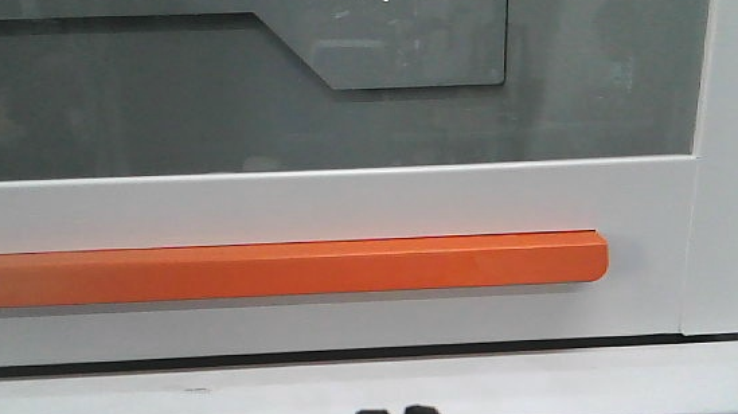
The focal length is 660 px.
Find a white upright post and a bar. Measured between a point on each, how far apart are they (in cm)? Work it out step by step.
White upright post: pixel (731, 153), depth ≈ 35.6 cm
Bar: pixel (281, 269), depth ≈ 34.2 cm
Offset in the image plane ≈ 24.5 cm
Depth offset = 35.6 - 34.2 = 1.4 cm
Straight-line distance = √(offset in the image plane² + depth offset²) = √(24.5² + 1.4²) = 24.5 cm
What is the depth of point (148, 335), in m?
0.368
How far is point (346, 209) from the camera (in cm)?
35.6
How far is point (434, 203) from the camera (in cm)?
35.9
